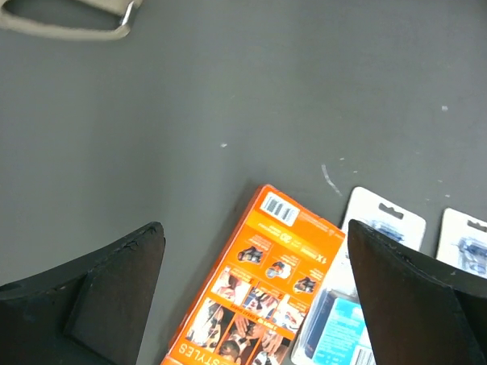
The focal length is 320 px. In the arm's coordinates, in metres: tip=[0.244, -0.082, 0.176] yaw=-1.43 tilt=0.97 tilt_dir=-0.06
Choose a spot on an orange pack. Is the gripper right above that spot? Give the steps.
Orange pack: at (256, 300)
Going straight down, the gripper lands at: (210, 220)
Error right in the image: about 0.041 m
Error up in the image: about -0.073 m
Image right, in the arm's axes = (cos(yaw), sin(yaw)) = (cos(-1.43), sin(-1.43)) = (0.140, -0.990)
Image up, in the arm's axes = (-sin(yaw), cos(yaw)) = (0.990, 0.140)
Move = error right * image right + error up * image up = 0.041 * (0.140, -0.990) + (-0.073) * (0.990, 0.140) = (-0.067, -0.051) m
Goal = tip + move = (0.244, -0.082) + (-0.067, -0.051) = (0.177, -0.133) m
Length of the move = sqrt((-0.067)^2 + (-0.051)^2) = 0.084 m
Lined up (within 0.02 m)? 0.084 >= 0.02, so no
